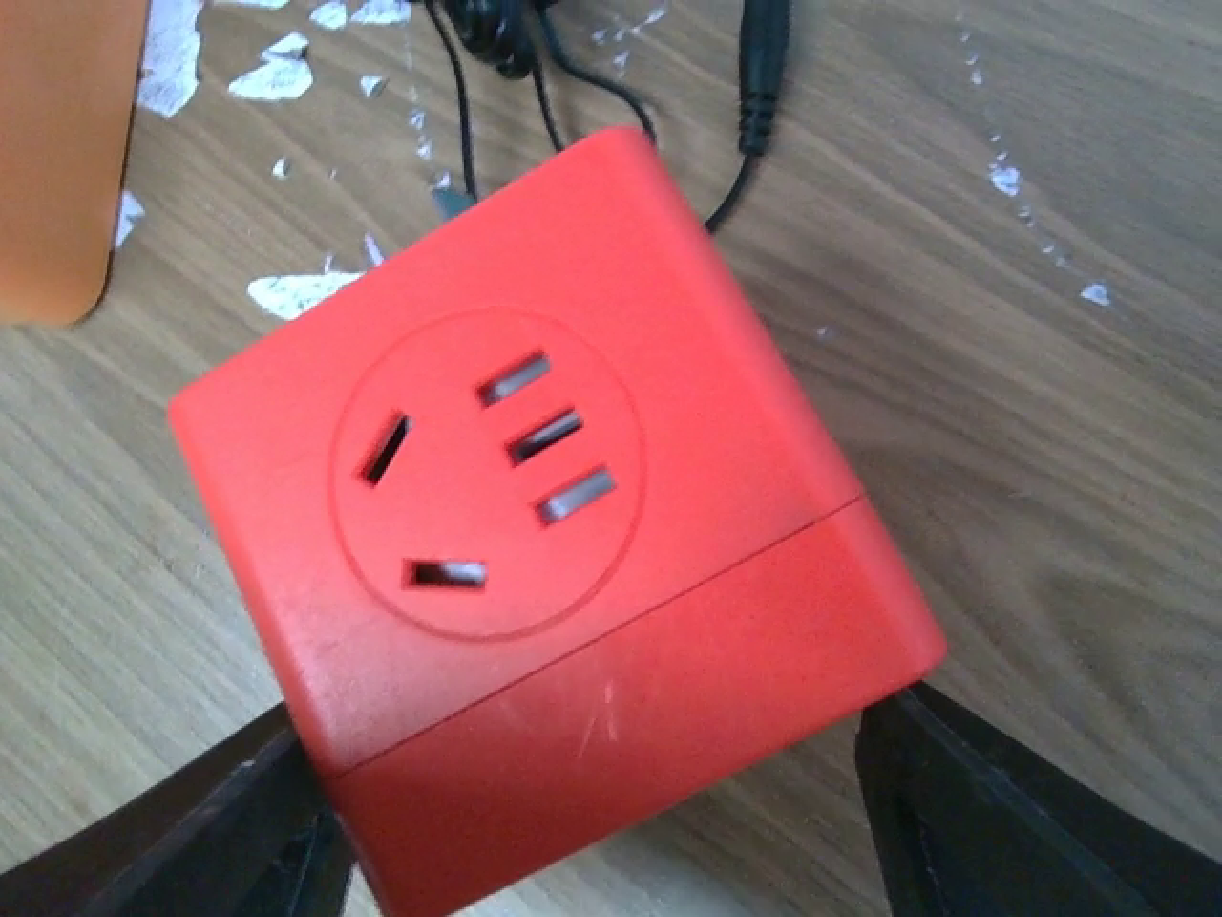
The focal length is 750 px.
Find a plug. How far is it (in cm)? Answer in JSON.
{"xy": [562, 558], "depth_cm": 6.6}
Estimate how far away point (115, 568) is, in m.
0.144
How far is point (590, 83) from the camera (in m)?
0.132
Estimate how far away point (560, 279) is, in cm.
6.9
